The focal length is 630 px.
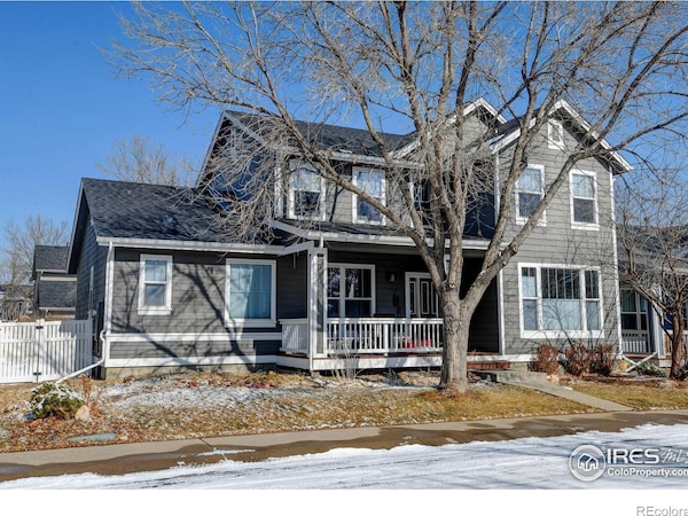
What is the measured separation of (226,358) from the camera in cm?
1581

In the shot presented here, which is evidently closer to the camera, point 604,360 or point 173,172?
point 604,360

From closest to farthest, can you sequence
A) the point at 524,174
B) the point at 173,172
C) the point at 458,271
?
the point at 458,271, the point at 524,174, the point at 173,172

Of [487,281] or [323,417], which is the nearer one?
[323,417]

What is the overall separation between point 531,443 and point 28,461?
671 centimetres

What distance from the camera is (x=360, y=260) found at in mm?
17907

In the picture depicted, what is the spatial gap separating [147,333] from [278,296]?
343cm

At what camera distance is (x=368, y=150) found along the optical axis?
1786 cm

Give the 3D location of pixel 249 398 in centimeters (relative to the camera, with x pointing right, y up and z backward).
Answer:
(-180, -267, -1193)

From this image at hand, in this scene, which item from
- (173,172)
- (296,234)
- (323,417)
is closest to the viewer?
(323,417)

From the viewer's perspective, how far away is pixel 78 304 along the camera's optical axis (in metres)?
21.0

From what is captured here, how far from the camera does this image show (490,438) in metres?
9.42

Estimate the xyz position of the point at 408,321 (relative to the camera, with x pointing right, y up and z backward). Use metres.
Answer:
(1.65, -1.63, -16.03)

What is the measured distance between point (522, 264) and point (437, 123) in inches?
280

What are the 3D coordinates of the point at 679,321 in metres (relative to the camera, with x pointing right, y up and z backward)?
(8.66, -1.64, -16.22)

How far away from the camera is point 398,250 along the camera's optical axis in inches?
653

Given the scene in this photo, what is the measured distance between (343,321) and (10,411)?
24.1ft

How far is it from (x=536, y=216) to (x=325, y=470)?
25.4 ft

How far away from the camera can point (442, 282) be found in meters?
12.8

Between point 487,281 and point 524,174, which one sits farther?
point 524,174

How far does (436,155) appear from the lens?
12.3 m

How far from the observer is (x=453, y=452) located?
8354 mm

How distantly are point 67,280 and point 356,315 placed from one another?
31554mm
